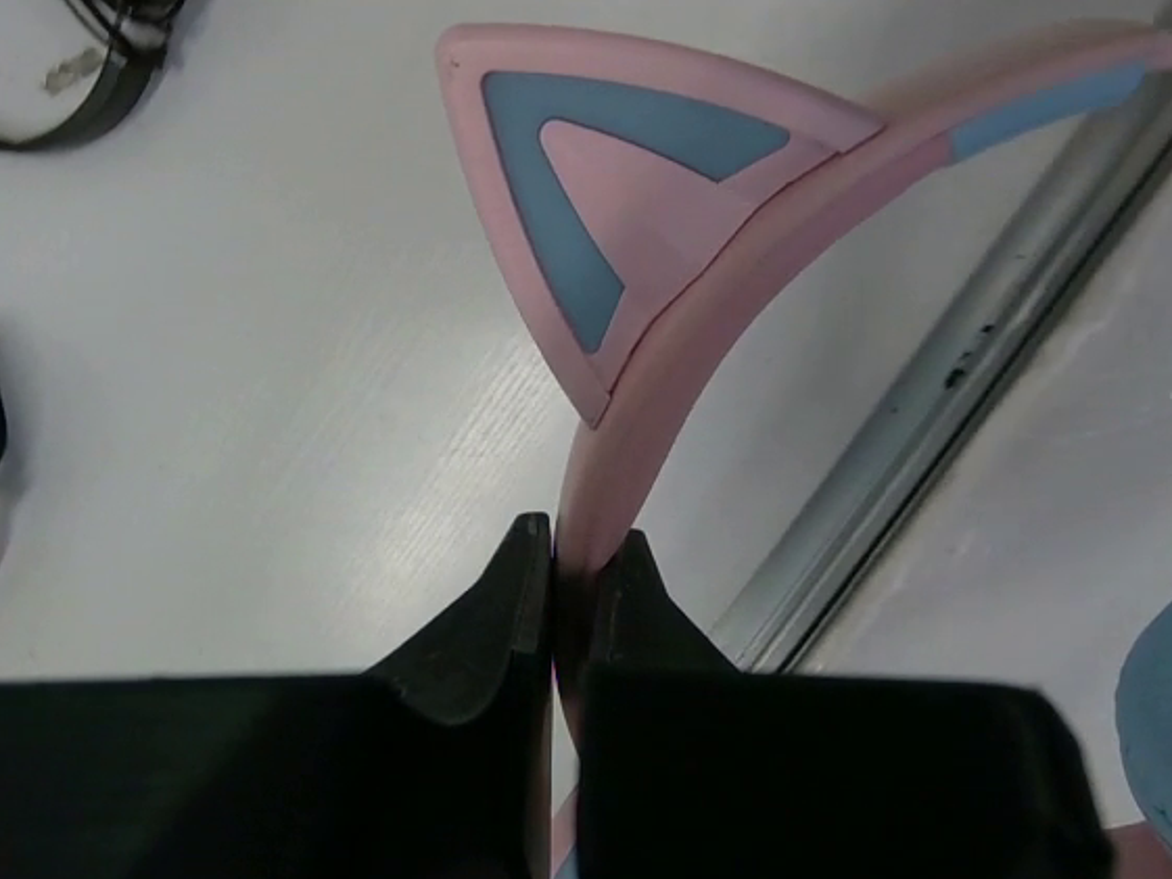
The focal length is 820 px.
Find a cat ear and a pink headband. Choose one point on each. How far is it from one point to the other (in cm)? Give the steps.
Cat ear: pixel (621, 157), depth ≈ 10.4 cm
Pink headband: pixel (694, 247), depth ≈ 10.9 cm
Offset in the image plane ≈ 1.4 cm
Depth offset = 10.9 - 10.4 = 0.5 cm
Total distance = sqrt(offset in the image plane^2 + depth offset^2) = sqrt(1.4^2 + 0.5^2) = 1.5 cm
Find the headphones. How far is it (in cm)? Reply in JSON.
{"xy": [657, 184], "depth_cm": 10.5}
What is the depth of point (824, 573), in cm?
38.9
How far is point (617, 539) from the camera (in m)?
0.13
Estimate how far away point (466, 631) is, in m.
0.09
